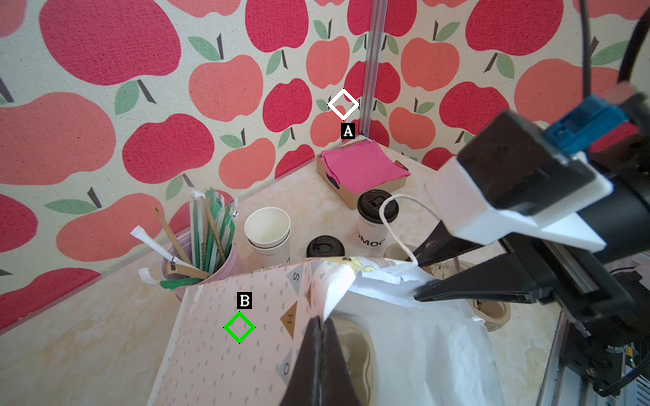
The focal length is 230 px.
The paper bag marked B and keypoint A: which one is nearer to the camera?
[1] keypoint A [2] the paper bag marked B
[2] the paper bag marked B
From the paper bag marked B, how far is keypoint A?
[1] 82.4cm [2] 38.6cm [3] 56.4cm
[1] 82.4cm
